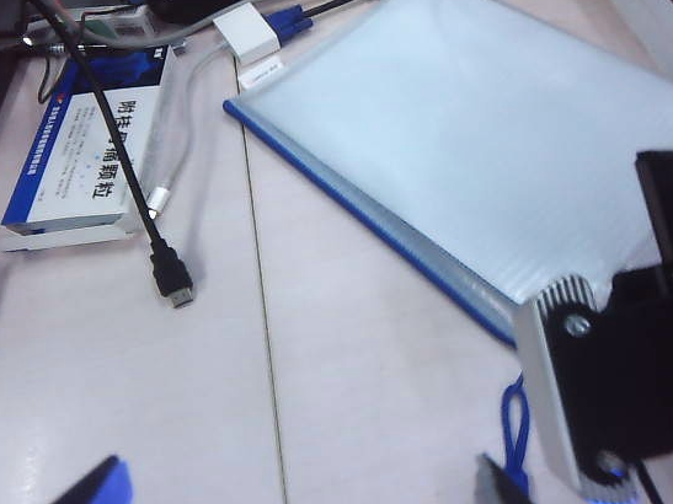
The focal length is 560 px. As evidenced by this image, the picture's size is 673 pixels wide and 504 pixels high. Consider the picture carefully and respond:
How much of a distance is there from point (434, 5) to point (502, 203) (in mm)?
225

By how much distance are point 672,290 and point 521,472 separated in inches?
5.55

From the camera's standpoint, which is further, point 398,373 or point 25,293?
point 25,293

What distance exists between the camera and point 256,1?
0.531 metres

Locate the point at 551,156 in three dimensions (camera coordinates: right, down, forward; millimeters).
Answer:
(149, -66, 383)

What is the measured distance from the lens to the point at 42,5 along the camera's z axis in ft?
1.305

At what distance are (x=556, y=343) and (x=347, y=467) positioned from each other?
0.161m

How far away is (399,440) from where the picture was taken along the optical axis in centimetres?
29.8

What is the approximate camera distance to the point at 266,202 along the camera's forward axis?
1.320ft

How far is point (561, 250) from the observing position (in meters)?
0.343

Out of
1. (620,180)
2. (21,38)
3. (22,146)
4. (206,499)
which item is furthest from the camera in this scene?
(21,38)

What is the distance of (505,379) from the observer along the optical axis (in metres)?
0.307

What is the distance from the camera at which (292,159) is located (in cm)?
41.5

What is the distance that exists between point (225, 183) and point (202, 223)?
0.037 metres

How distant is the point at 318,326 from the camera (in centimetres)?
34.2

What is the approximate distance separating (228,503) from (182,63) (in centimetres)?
37.3

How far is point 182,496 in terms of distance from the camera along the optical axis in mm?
301

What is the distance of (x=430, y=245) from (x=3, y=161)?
0.359m

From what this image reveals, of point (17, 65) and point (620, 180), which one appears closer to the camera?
point (620, 180)

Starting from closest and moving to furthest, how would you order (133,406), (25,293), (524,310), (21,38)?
(524,310) < (133,406) < (25,293) < (21,38)

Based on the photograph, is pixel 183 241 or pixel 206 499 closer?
pixel 206 499

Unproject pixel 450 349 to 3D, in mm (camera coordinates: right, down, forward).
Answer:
(66, 56, 320)

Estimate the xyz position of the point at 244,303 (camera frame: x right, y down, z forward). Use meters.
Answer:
(-0.059, 0.033, 0.359)
